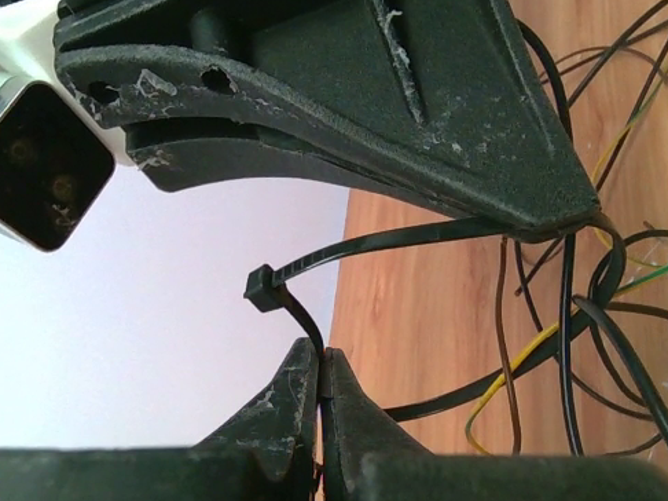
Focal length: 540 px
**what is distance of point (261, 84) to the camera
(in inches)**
4.6 inches or so.

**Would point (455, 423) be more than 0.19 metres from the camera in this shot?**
Yes.

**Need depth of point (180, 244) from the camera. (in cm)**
I'd estimate 69.0 centimetres.

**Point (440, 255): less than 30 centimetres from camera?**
No.

